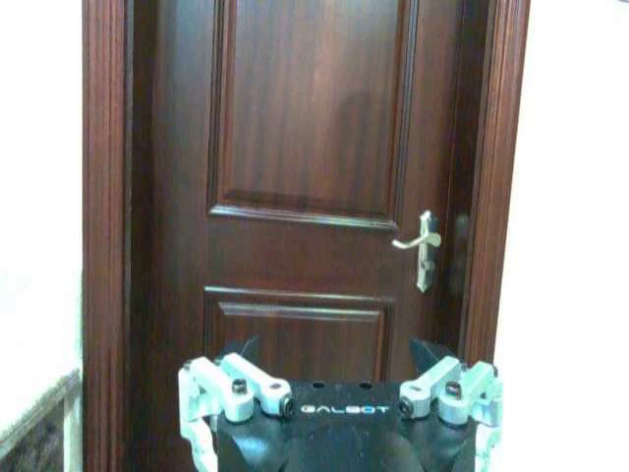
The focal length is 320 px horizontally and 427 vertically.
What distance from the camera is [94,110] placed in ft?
1.908

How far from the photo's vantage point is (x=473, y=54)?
28.60 inches

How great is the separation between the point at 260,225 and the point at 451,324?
0.478 metres

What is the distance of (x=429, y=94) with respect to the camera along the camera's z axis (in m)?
0.764

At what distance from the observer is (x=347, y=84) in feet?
2.417

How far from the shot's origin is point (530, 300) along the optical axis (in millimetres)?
735

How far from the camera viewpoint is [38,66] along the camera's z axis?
598 millimetres

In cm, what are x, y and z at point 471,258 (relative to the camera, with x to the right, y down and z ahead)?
(33.0, 3.5, 70.0)

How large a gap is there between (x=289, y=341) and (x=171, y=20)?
58.1 cm

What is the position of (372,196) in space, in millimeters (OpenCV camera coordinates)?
(125, -72, 760)

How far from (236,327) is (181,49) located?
470mm

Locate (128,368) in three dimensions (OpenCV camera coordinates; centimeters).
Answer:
(-37.9, 19.5, 62.4)

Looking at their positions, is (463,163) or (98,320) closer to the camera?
(98,320)

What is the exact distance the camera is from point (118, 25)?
0.576 meters

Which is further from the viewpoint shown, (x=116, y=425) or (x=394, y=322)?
(x=394, y=322)

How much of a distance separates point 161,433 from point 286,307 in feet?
1.171

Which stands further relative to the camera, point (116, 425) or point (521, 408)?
point (521, 408)

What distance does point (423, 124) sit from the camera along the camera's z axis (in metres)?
0.766

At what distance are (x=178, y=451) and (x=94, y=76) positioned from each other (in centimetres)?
61.9

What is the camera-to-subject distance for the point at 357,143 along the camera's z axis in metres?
0.748

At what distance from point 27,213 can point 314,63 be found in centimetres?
61.9
